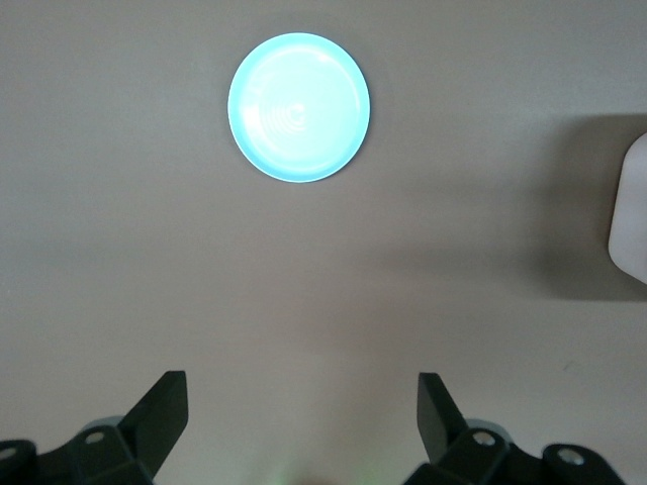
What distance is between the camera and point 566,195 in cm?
53.3

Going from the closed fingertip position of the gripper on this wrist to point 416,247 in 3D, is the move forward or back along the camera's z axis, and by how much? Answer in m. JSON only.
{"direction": "forward", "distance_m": 0.399}

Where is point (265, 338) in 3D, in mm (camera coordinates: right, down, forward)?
(-96, 145, 615)

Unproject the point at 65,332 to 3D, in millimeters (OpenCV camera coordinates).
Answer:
(-426, 141, 633)

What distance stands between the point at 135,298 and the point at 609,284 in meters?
0.708

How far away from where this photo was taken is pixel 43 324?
0.632 meters

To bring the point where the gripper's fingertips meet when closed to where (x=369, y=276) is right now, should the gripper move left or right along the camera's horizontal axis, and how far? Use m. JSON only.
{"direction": "right", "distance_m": 0.073}

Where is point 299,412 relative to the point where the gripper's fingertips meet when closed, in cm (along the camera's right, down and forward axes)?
(-3.4, 21.3, 48.2)

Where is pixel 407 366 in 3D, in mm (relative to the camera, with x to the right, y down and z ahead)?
(127, 187, 612)

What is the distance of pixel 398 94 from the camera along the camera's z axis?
513mm

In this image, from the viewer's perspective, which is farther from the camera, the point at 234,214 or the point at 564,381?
the point at 564,381

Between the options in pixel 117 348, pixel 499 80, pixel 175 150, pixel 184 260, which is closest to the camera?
pixel 499 80

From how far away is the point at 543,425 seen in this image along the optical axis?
2.055ft

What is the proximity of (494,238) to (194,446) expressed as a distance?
60.2 centimetres

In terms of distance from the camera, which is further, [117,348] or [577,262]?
[117,348]

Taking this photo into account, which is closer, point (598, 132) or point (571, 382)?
point (598, 132)

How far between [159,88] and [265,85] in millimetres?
147

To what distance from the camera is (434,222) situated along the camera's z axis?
0.553 m

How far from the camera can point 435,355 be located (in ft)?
1.985

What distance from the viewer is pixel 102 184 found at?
1.859 ft

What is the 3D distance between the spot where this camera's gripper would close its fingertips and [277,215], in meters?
0.418

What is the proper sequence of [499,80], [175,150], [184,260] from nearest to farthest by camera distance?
1. [499,80]
2. [175,150]
3. [184,260]

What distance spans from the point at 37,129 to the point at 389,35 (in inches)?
19.87

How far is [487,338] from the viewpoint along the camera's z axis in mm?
593

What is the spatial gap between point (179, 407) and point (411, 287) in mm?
470

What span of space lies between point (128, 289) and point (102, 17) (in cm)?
38.0

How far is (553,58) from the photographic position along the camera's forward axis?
49.1 cm
